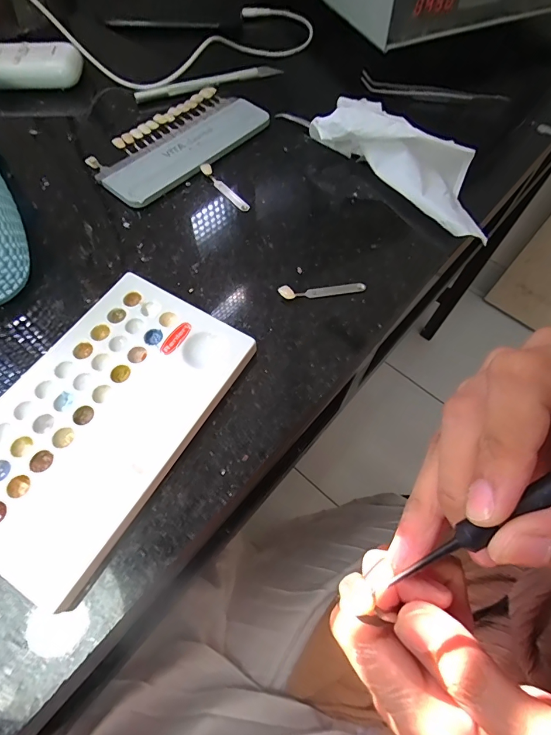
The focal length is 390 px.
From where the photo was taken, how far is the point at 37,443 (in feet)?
0.624

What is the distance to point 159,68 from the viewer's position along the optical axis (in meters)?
0.410

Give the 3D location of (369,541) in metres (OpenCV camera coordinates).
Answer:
(0.100, 0.185, 0.411)

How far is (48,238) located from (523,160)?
499mm

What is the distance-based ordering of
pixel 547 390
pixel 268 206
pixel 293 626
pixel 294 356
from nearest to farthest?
pixel 547 390, pixel 294 356, pixel 268 206, pixel 293 626

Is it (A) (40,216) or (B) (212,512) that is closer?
(B) (212,512)

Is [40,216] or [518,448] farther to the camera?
[40,216]

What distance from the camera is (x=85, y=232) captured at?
271 millimetres

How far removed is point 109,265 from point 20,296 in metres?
0.057

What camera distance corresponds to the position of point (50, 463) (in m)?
0.186

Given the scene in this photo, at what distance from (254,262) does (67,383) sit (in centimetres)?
13.6

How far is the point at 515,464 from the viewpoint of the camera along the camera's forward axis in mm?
106

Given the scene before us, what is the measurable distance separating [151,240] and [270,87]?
31.4 cm

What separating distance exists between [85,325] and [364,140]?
0.792ft

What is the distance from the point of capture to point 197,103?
0.344 meters

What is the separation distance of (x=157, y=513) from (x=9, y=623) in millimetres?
71

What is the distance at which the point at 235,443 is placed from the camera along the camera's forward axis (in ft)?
0.664

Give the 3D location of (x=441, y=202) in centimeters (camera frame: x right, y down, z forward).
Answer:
(11.9, -11.8, 27.7)

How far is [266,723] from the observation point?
305 millimetres

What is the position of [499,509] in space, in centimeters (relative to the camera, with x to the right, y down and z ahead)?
(6.2, 3.9, 10.7)

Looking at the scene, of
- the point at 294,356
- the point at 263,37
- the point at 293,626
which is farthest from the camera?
the point at 263,37

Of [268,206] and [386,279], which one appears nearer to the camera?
[386,279]

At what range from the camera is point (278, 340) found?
23.4cm
